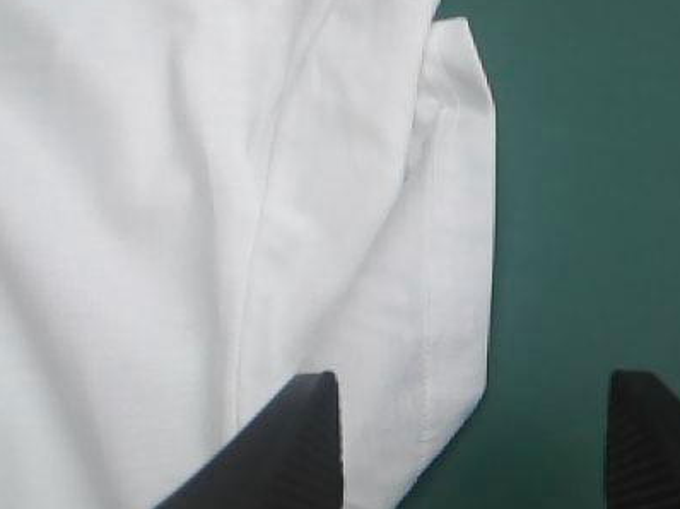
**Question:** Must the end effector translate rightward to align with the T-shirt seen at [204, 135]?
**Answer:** no

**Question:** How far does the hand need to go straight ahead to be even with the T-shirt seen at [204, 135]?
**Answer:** 0.214 metres

